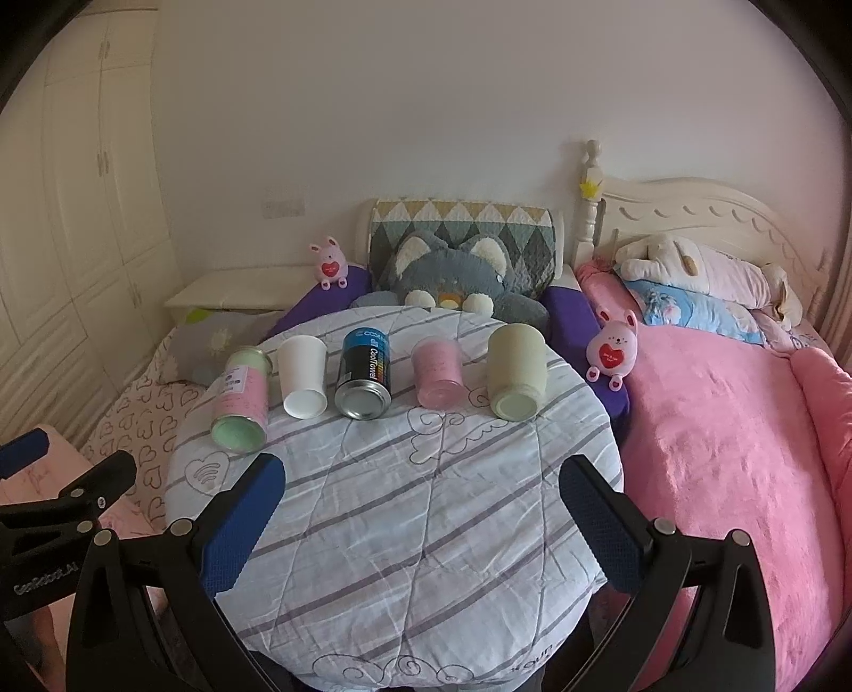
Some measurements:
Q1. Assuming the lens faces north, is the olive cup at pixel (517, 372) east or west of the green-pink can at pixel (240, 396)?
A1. East.

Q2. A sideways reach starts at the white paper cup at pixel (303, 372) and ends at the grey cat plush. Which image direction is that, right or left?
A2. Right.

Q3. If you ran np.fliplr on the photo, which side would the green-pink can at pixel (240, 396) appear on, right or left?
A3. Right.

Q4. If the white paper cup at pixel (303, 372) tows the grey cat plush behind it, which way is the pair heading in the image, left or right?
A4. Left.

